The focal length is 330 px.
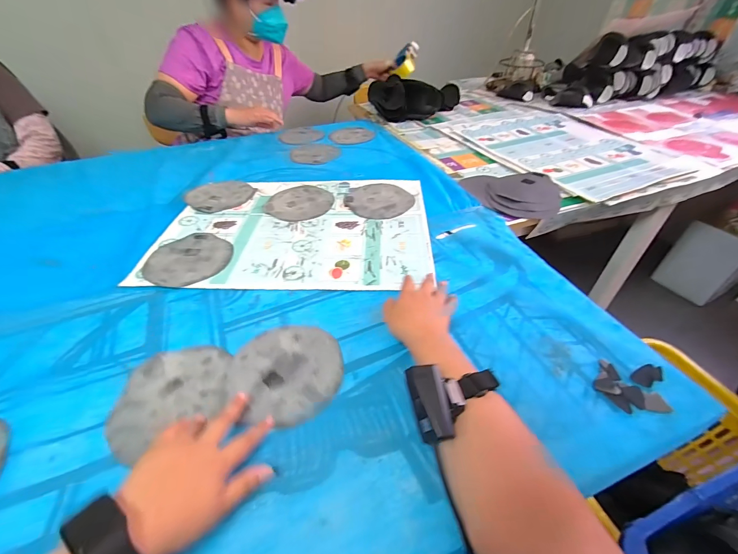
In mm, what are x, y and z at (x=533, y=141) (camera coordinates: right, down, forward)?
(533, -438, 1066)

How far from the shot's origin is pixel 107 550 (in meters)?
0.225

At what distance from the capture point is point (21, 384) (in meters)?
0.425

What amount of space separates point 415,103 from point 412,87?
58mm

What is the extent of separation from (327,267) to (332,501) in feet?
1.181

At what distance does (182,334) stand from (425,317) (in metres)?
0.356

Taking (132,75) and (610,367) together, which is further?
(132,75)

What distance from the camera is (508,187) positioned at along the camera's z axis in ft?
2.656

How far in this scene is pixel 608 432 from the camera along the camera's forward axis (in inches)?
14.61

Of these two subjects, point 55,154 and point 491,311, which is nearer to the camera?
point 491,311

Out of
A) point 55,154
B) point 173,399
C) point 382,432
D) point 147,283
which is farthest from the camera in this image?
point 55,154

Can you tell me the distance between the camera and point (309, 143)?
3.608 ft

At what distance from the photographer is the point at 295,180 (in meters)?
0.889

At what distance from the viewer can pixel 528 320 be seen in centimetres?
49.0

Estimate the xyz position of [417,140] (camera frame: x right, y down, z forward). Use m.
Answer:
(0.162, -0.452, 1.092)

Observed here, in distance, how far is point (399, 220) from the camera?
2.291ft

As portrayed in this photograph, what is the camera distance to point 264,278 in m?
0.569

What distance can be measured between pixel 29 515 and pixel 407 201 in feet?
2.392

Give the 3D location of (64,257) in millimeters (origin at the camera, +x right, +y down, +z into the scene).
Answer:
(-603, -39, 652)

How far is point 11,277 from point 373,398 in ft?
2.318

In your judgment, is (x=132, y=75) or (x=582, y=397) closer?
(x=582, y=397)

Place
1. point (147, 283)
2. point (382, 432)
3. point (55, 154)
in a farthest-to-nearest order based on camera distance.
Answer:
point (55, 154) > point (147, 283) > point (382, 432)

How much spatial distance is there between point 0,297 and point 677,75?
2.414 m
